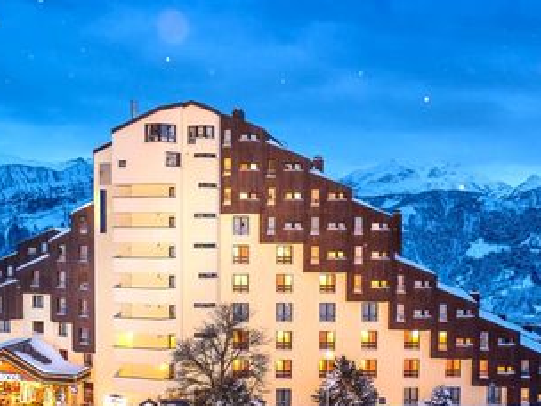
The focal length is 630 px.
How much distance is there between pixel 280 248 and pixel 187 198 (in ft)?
21.8

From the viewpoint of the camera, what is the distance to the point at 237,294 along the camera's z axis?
131 ft

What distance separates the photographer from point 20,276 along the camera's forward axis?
4226 cm

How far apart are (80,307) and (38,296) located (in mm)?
3515

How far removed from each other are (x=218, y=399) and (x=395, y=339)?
11.9m

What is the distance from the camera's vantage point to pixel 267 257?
40.0 meters

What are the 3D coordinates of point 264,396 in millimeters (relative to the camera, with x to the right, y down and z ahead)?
(-411, 12237, 39163)

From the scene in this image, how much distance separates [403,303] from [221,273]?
11.5 metres

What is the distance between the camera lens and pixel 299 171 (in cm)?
4008

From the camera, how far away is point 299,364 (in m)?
39.2

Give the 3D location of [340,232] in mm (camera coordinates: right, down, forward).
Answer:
(4320, 1884, 39558)

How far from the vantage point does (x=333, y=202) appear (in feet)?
131

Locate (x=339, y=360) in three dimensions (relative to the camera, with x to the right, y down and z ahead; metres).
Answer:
(4.14, 9.62, 38.12)

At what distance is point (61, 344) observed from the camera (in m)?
41.3

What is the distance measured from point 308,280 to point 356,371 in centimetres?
628

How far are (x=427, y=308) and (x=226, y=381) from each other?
13.3 metres

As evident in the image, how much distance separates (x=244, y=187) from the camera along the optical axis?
39810 mm

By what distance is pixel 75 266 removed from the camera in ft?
135
